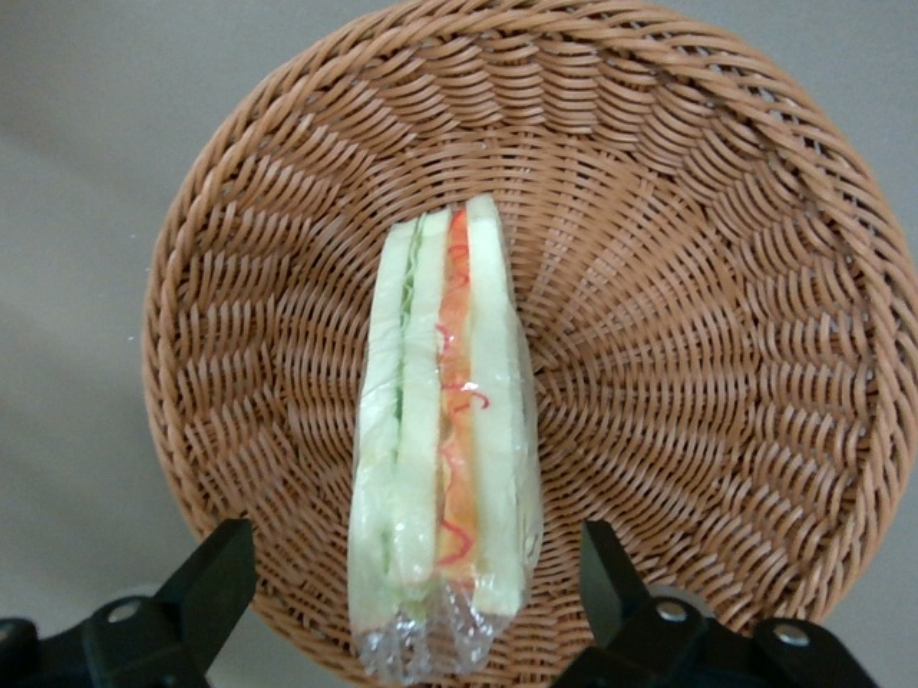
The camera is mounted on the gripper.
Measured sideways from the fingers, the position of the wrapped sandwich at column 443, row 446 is 7 millimetres to the right.
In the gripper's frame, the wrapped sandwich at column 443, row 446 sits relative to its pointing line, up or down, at 24 millimetres up.
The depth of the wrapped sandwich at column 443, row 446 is 165 millimetres.
